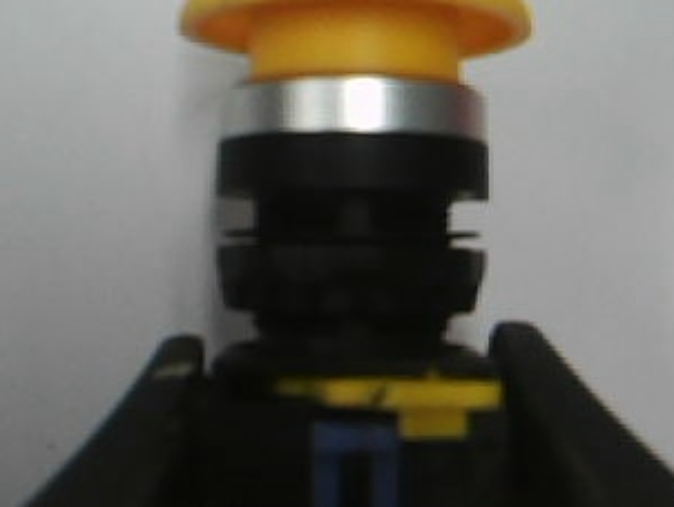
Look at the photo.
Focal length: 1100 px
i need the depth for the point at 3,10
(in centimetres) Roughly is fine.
~14 cm.
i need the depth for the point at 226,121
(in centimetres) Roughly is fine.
~11 cm.
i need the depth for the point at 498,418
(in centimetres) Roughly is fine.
~10 cm.
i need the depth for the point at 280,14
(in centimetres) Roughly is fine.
~11 cm.
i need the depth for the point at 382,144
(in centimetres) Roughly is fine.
~10 cm.
